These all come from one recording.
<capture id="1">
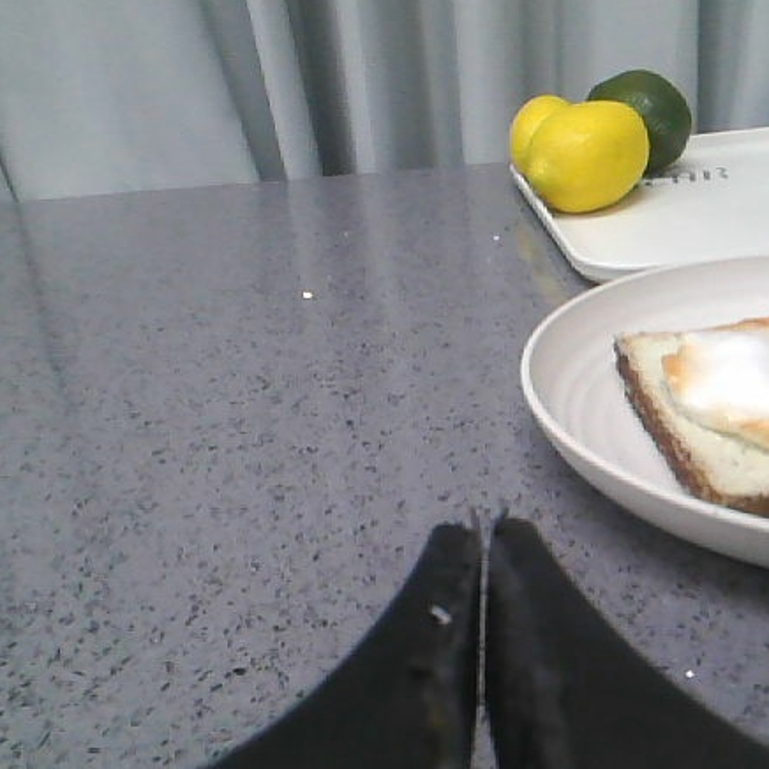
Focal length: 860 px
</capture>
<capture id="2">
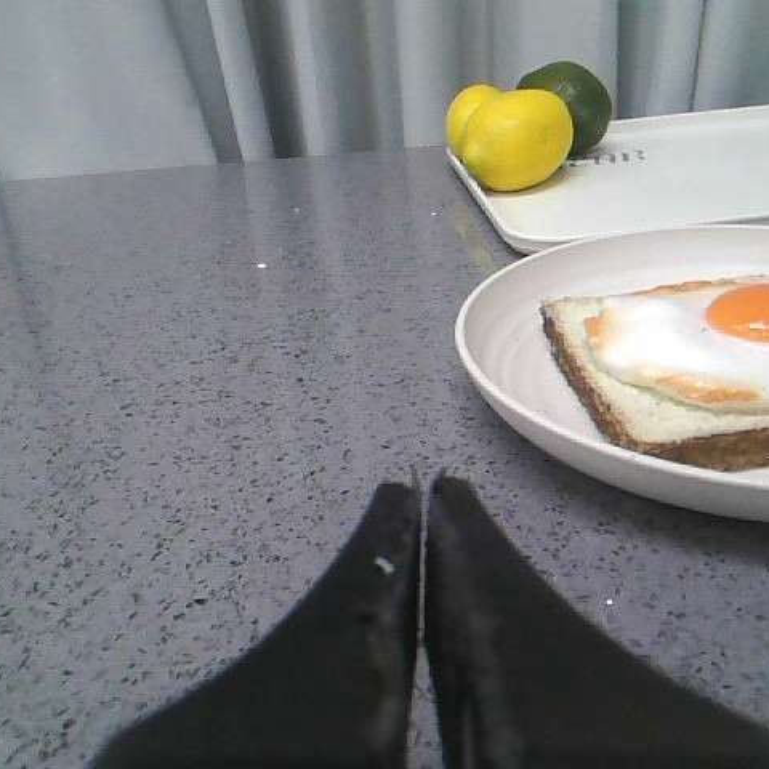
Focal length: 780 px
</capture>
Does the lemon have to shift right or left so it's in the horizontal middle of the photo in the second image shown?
Left
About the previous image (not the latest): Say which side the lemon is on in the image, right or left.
Right
